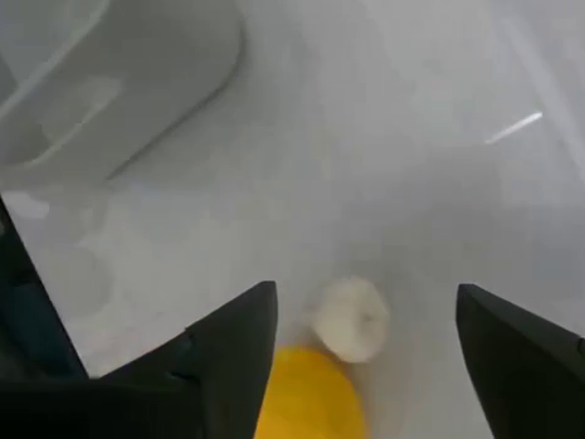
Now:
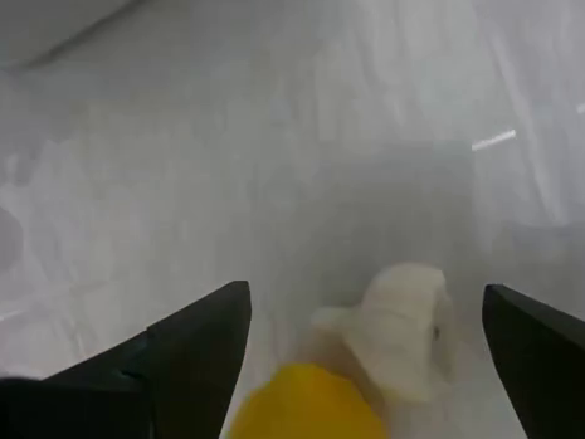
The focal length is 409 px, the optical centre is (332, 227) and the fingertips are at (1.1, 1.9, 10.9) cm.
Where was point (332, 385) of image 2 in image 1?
[308, 357]
